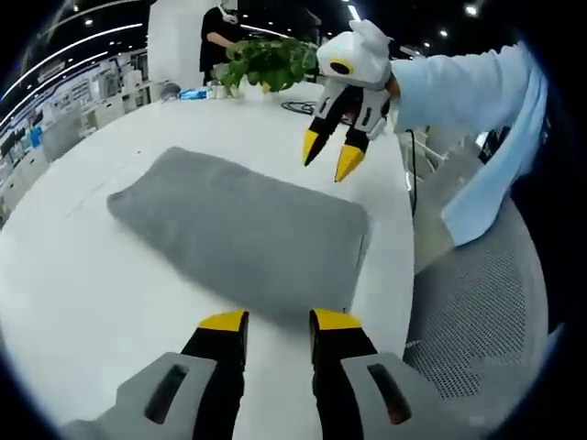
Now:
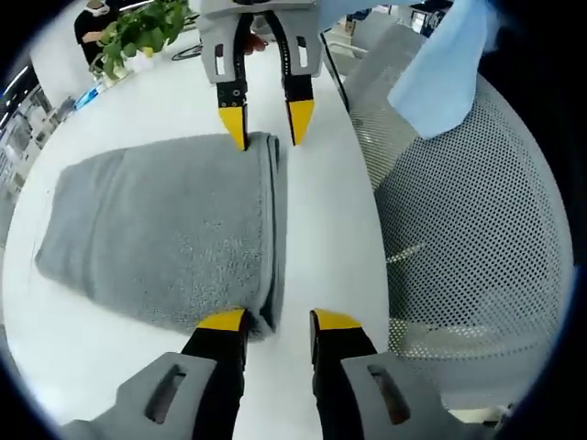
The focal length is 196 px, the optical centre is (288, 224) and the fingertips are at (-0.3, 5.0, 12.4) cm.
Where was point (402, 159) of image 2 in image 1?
[437, 259]
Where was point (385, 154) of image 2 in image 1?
[427, 253]
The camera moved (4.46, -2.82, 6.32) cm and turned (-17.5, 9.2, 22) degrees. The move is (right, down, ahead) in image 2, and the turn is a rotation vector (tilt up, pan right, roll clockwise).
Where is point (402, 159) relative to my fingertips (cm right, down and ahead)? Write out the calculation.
In image 1: (437, 259)
Lens distortion: too large to triangulate
Depth by eye ~ 17.1 cm
Right of the camera ~ 11.9 cm
Down from the camera ~ -6.7 cm
From the fingertips = (right, down, depth) - fingertips = (11.9, -6.7, 17.1) - (-0.3, 5.0, 12.4) = (12.2, -11.7, 4.7) cm
Between the fingers? no
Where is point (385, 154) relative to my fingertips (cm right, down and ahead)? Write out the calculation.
In image 1: (427, 253)
Lens distortion: too large to triangulate
Depth by eye ~ 18.6 cm
Right of the camera ~ 10.7 cm
Down from the camera ~ -7.7 cm
From the fingertips = (right, down, depth) - fingertips = (10.7, -7.7, 18.6) - (-0.3, 5.0, 12.4) = (11.0, -12.7, 6.2) cm
Between the fingers? no
